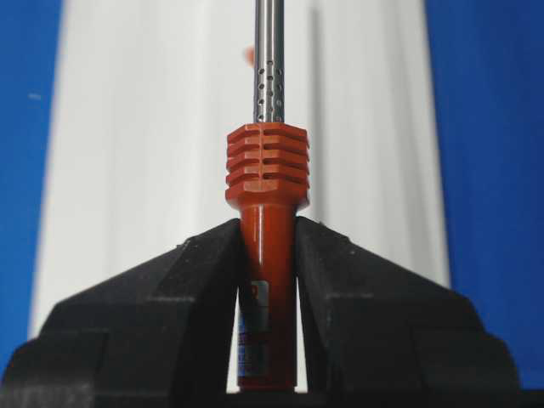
By my estimate, pixel (274, 65) is 6 inches from the camera.
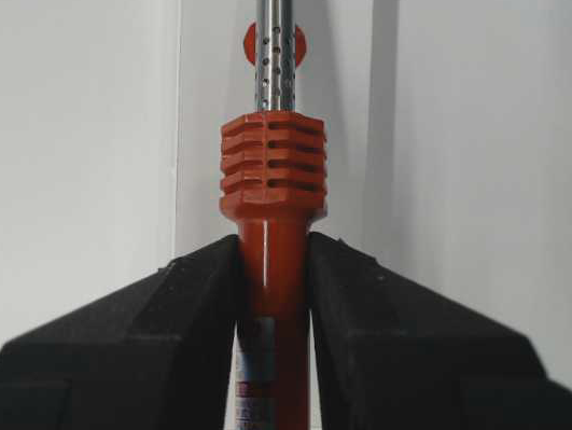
By my estimate, pixel (494, 397) is 3 inches from the camera.
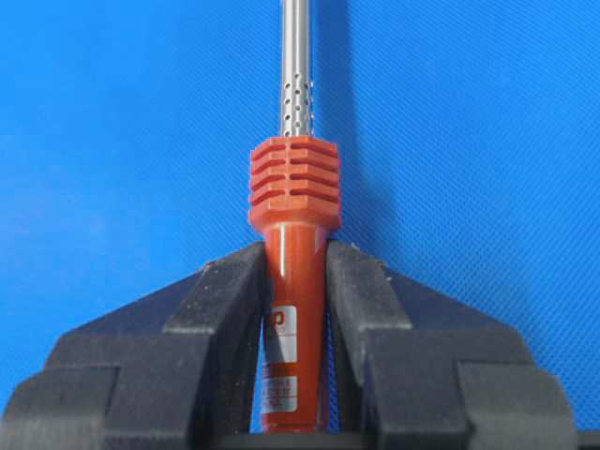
By my estimate, pixel (230, 119) is 7 inches from the camera.
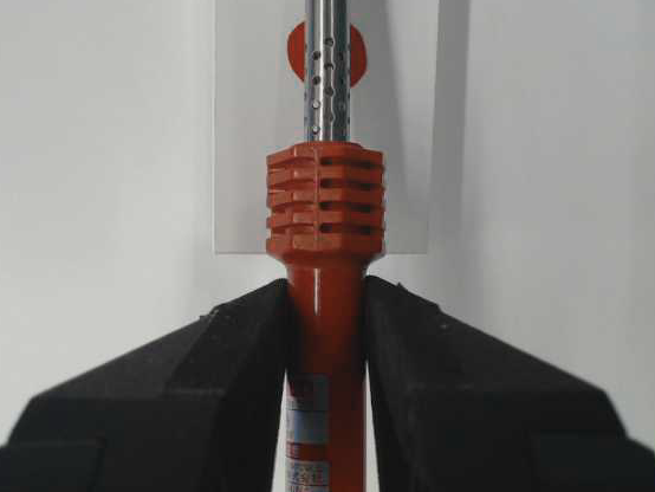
By my estimate, pixel (167, 442) is 3 inches from the camera.
